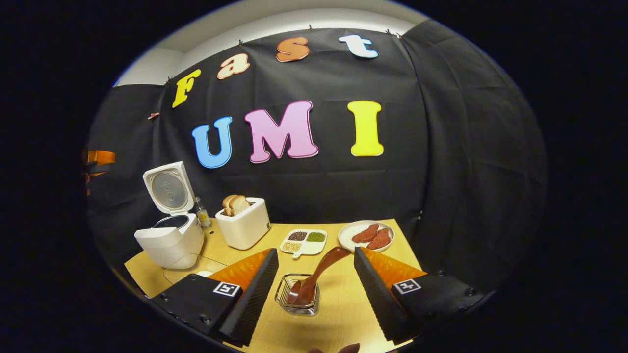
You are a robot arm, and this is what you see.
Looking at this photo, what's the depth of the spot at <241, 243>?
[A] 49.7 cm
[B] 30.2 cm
[A]
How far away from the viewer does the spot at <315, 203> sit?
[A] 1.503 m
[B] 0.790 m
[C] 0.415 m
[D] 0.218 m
[B]
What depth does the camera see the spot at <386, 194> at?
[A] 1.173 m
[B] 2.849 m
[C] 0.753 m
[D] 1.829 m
[C]
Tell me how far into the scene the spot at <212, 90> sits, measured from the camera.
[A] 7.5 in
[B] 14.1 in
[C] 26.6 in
[C]
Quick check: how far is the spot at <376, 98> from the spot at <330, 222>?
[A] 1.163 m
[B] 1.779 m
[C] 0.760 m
[C]
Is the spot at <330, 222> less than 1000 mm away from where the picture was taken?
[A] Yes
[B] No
[A]
